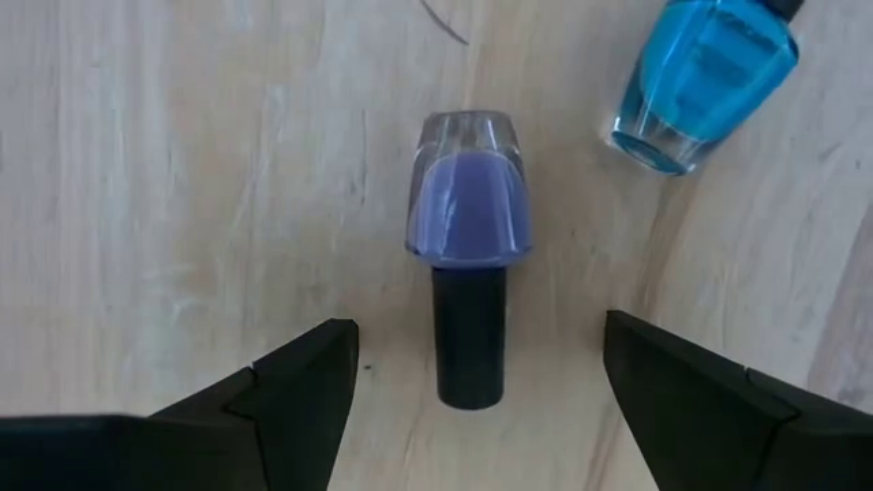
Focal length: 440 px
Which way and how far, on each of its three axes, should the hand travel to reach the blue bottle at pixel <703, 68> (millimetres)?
36 to the right / 59 up / 14 back
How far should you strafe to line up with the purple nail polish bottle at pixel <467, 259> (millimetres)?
5 to the left
